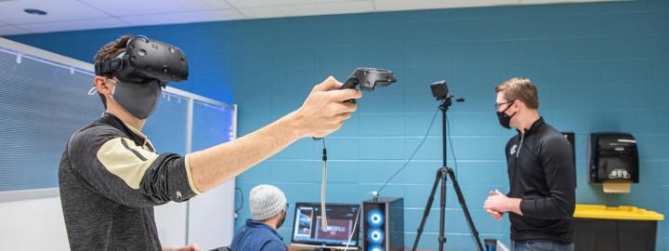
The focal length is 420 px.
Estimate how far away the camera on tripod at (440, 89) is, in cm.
258.7
